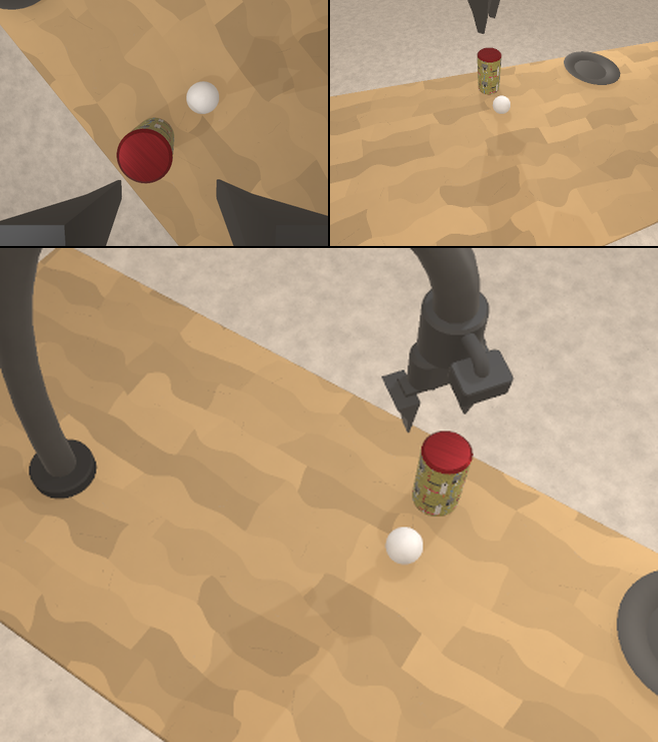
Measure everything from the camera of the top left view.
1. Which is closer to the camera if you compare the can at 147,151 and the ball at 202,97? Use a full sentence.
Between the can at 147,151 and the ball at 202,97, the one that comes first in depth is the can.
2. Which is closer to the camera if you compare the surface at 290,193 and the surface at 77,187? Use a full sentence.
Between the surface at 290,193 and the surface at 77,187, the one that comes first in depth is the surface at 290,193.
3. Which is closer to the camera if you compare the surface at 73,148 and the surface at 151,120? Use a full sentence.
Between the surface at 73,148 and the surface at 151,120, the one that comes first in depth is the surface at 151,120.
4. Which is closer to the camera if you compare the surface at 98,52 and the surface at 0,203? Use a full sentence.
Between the surface at 98,52 and the surface at 0,203, the one that comes first in depth is the surface at 98,52.
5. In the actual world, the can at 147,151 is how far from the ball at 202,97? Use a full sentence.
The segment joining the can at 147,151 and the ball at 202,97 has a length of 11.7cm.
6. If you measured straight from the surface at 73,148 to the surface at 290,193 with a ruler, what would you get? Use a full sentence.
A string stretched from the surface at 73,148 to the surface at 290,193 would measure 123.8cm.
